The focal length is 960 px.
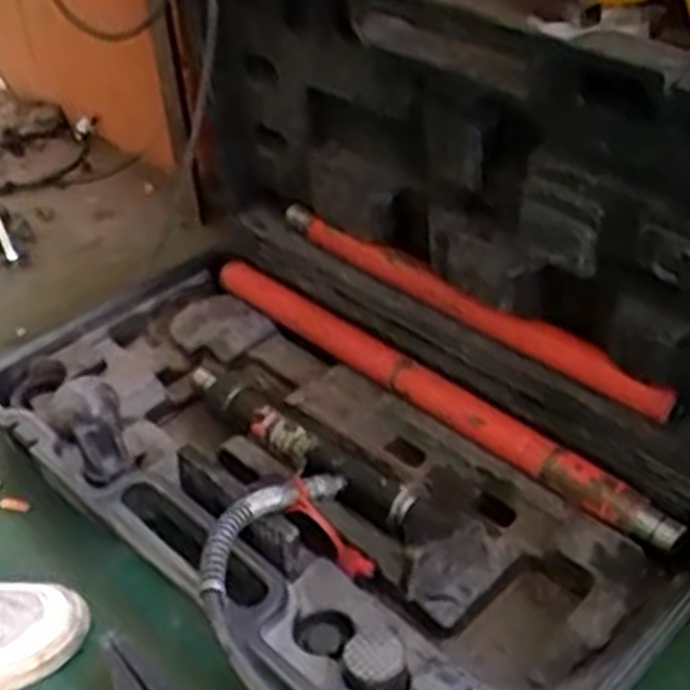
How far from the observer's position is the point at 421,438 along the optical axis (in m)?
1.00

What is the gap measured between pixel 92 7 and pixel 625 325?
3.534 feet

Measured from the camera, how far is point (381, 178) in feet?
3.52

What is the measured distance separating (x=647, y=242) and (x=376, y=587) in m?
0.39

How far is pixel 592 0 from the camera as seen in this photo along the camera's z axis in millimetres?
985

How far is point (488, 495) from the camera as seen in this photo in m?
0.95

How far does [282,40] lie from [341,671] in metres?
0.69

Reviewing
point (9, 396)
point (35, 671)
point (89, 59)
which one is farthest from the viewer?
point (89, 59)

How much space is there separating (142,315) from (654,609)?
718 millimetres

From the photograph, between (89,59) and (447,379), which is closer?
(447,379)

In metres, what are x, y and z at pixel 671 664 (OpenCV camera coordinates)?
(0.284, 0.278, 0.810)

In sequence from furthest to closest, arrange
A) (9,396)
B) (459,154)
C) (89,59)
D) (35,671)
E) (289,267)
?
(89,59), (289,267), (9,396), (459,154), (35,671)

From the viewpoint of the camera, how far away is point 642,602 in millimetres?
798

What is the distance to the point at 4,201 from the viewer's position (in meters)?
1.53

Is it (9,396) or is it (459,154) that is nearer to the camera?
(459,154)

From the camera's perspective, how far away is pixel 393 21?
3.022ft

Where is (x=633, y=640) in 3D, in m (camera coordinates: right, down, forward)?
(0.233, 0.239, 0.754)

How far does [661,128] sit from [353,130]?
0.42m

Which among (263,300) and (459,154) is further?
(263,300)

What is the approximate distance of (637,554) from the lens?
0.85 m

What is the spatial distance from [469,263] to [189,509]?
0.38m

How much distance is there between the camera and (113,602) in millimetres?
926

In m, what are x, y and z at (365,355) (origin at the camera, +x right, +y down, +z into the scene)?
(0.024, 0.012, 1.075)
